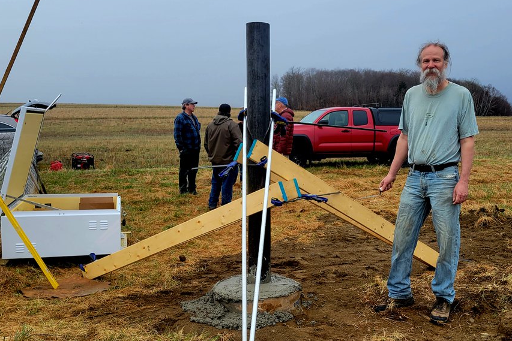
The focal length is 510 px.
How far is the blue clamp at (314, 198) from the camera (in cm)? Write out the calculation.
Endpoints: (299, 196), (327, 201)
Actual span ≈ 23.0 cm
Span in the image = √((327 − 299)² + (201 − 196)²) = 28 px
Distance = focal length × actual span ÷ span in the image = 510 × 23.0 ÷ 28 = 418.9 cm
